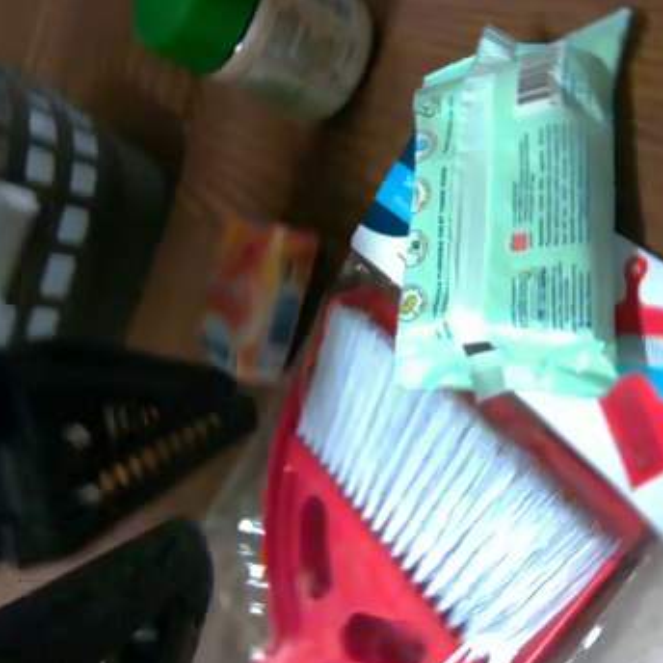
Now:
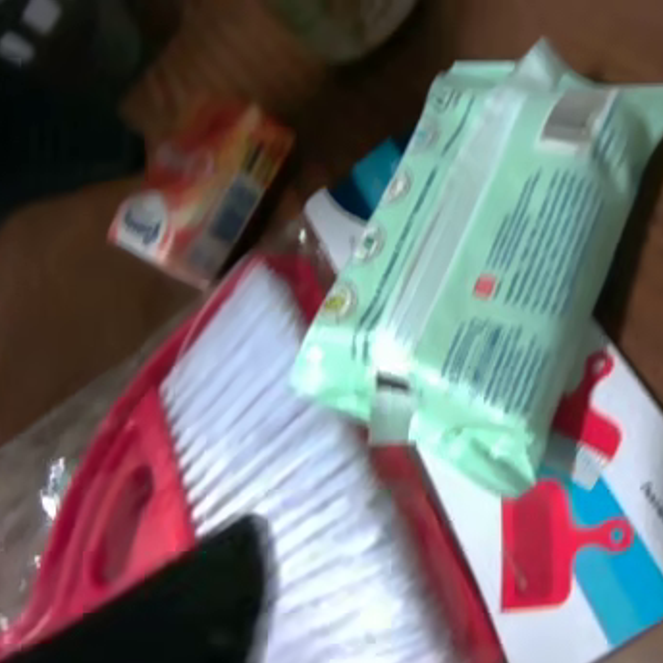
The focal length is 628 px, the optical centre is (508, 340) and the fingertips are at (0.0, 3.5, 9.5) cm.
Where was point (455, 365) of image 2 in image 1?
[521, 313]
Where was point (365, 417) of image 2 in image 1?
[467, 384]
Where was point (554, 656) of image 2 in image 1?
out of view
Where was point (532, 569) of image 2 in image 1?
[644, 448]
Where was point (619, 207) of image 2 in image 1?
[603, 134]
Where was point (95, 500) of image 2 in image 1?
[285, 536]
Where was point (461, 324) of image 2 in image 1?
[512, 279]
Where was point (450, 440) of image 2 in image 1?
[540, 373]
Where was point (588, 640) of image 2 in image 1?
out of view
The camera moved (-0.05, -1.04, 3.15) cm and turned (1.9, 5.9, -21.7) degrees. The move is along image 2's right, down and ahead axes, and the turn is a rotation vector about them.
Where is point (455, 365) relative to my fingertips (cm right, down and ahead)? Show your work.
Same point in image 1: (521, 313)
Lens distortion: small
Without the rotation = (521, 313) rotated by (-1.9, -5.9, 21.7) degrees = (463, 328)
Parallax in y = 328 - 365 = -37 px
Pixels from centre = 328 - 340 = -12 px
Depth = (focal length · move down - pixels from centre · move ahead) / parallax = (628 · (-1.04) - (-12) · 3.15) / (-37) = (-653.12 - (-37.8)) / (-37) = -615.32 / (-37) = 16.6 cm
Right of the camera = (x - centre x) · depth / focal length = (455 - 508) · 16.6 / 628 = -1.4 cm
Down from the camera = (y - centre y) · depth / focal length = (365 - 340) · 16.6 / 628 = 0.7 cm
Offset = (right, down, depth) - fingertips = (-1.4, 0.7, 16.6) - (0.0, 3.5, 9.5) = (-1.4, -2.8, 7.1) cm
Between the fingers? no
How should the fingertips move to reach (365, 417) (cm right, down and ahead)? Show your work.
Same point in image 1: (467, 384)
Lens distortion: small
Without the rotation = (467, 384) rotated by (-1.9, -5.9, 21.7) degrees = (385, 374)
Parallax in y = 374 - 417 = -43 px
Pixels from centre = 374 - 340 = 34 px
Depth = (focal length · move down - pixels from centre · move ahead) / parallax = (628 · (-1.04) - 34 · 3.15) / (-43) = (-653.12 - 107.1) / (-43) = -760.22 / (-43) = 17.7 cm
Right of the camera = (x - centre x) · depth / focal length = (365 - 508) · 17.7 / 628 = -4.0 cm
Down from the camera = (y - centre y) · depth / focal length = (417 - 340) · 17.7 / 628 = 2.2 cm
Offset = (right, down, depth) - fingertips = (-4.0, 2.2, 17.7) - (0.0, 3.5, 9.5) = (-4.0, -1.3, 8.2) cm
Between the fingers? no
